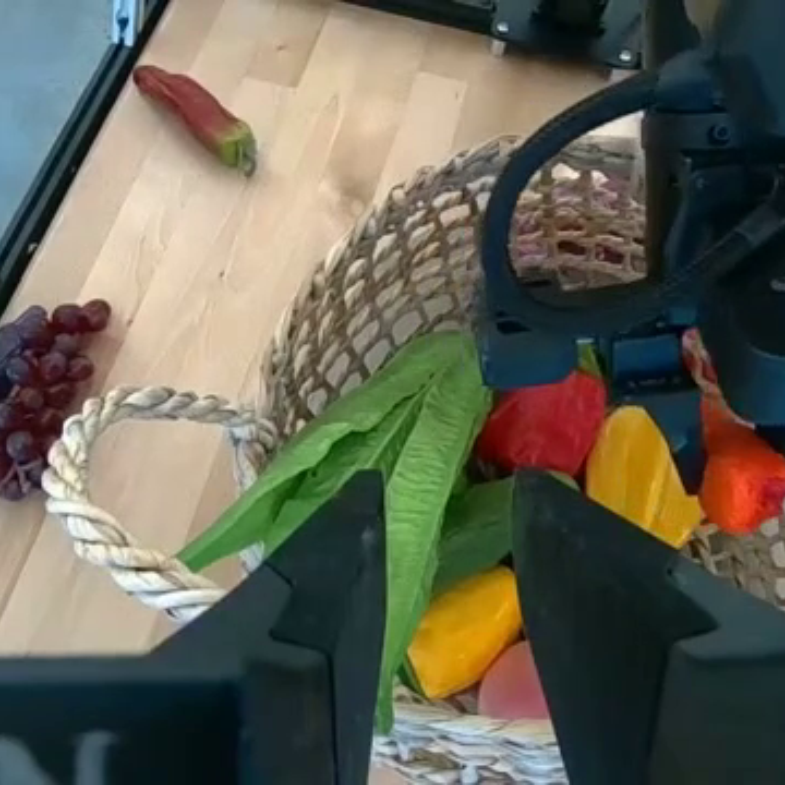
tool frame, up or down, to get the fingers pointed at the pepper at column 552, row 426 It's down in the gripper's frame.
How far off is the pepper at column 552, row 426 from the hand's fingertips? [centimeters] 29.1 cm away.
